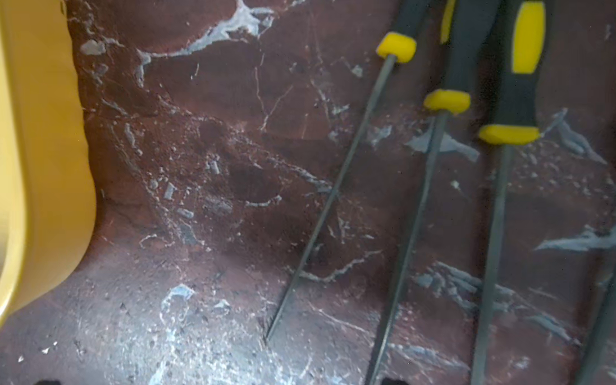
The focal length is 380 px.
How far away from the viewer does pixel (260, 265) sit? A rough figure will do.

around 17 cm

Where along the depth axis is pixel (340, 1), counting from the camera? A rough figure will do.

around 16 cm

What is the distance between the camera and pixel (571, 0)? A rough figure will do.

around 17 cm

